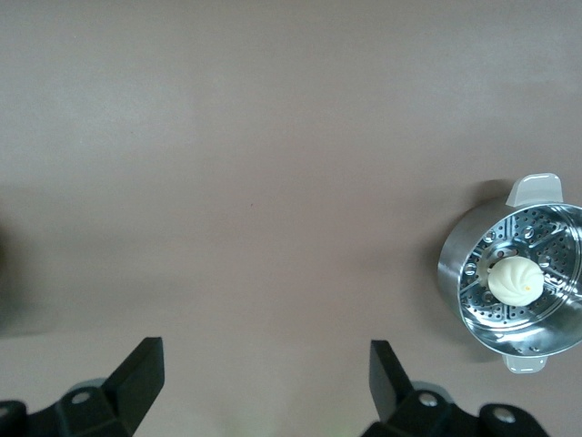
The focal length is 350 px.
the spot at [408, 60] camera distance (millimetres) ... 504
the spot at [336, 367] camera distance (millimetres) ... 624
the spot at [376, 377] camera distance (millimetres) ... 142
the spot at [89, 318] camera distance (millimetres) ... 604
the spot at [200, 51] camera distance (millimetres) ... 502
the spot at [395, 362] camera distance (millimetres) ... 125
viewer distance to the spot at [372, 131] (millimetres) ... 528
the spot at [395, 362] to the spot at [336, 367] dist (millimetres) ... 543
